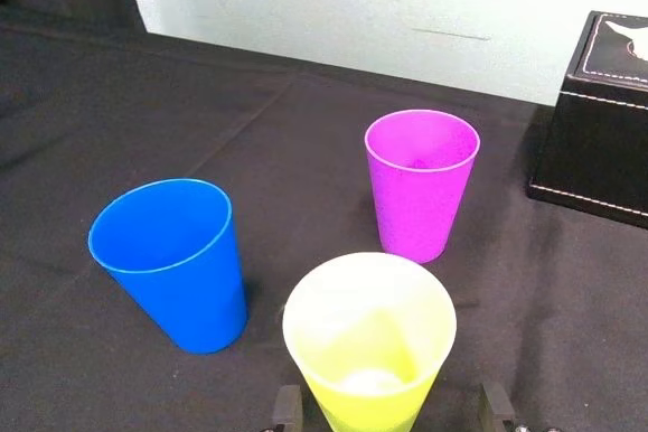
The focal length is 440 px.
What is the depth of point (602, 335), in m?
0.25
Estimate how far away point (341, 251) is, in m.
0.30
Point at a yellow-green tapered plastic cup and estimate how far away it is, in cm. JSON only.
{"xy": [369, 349], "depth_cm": 21.9}
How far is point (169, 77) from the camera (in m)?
0.48
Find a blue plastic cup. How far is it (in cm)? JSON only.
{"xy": [174, 266], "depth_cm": 18.2}
